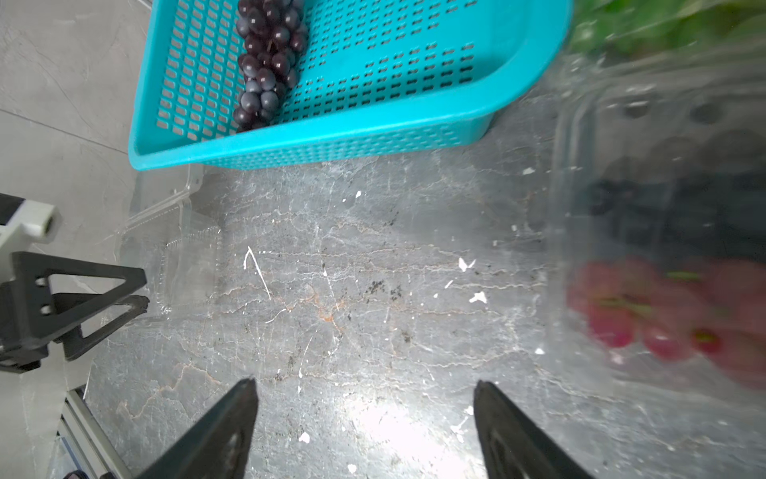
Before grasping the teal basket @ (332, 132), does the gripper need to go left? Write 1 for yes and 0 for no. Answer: 1
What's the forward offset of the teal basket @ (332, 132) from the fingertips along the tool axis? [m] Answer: 0.086 m
